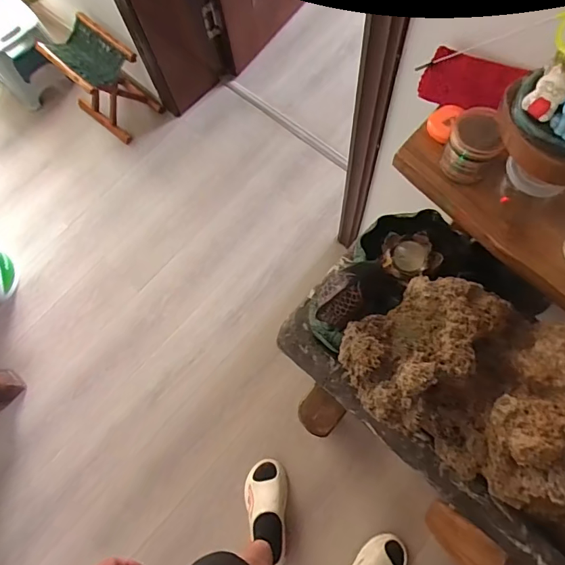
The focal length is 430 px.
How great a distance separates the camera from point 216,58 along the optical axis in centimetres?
160.7

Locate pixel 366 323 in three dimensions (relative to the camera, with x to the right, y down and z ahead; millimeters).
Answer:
(114, 55, 583)

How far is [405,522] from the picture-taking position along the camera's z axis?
1.200 metres

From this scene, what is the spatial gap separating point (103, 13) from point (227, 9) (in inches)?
16.23

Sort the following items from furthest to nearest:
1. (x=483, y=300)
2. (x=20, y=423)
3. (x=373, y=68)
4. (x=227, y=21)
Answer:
(x=227, y=21), (x=20, y=423), (x=373, y=68), (x=483, y=300)

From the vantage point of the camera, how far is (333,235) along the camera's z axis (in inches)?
57.28

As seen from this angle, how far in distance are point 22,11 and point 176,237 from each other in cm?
96.4

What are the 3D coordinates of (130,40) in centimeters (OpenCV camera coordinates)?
(-48.0, -76.5, 135.9)

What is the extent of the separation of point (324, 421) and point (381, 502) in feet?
1.878

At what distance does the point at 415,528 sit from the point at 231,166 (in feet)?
4.220

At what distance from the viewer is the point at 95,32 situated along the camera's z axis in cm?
140.7

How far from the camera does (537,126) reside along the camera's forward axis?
1.344 ft

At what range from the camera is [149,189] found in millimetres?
1567

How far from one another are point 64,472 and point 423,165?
1.275 m

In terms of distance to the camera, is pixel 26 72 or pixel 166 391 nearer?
pixel 166 391

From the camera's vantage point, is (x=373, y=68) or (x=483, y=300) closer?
(x=483, y=300)

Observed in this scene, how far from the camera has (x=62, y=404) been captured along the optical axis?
1.317 m

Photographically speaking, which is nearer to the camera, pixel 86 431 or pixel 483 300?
pixel 483 300

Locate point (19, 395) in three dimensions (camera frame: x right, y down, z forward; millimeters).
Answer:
(-816, 351, 1333)

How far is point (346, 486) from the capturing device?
125.2cm

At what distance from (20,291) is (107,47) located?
0.856m

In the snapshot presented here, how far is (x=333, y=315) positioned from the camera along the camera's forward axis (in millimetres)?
603

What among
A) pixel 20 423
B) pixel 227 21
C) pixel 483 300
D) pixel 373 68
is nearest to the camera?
pixel 483 300
